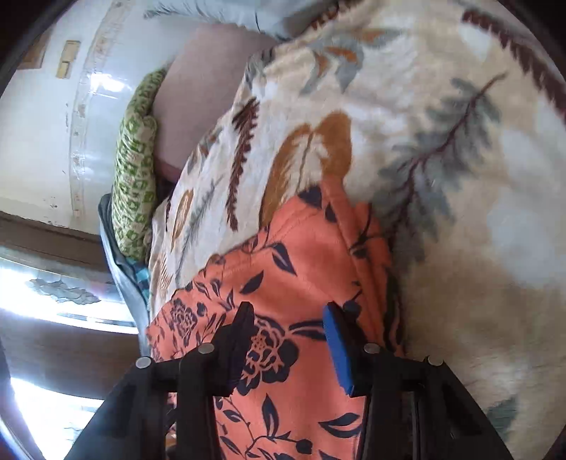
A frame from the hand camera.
Given the spot at pixel (315,232) and the spot at pixel (132,97), the farther one from the lens is the spot at pixel (132,97).
The distance between the lens and the spot at pixel (392,246) is 12.0 centimeters.
The spot at pixel (383,236) lies at a distance from the spot at pixel (392,246) of about 1.1 centimeters.
Between the spot at pixel (305,395) and the spot at pixel (154,231), the nearer to the camera turns out to be the spot at pixel (305,395).
The spot at pixel (378,229) has a depth from the camera of 11.5 centimeters.
Relative to the camera, the spot at pixel (383,236) sits at a depth of 11.5 centimeters.
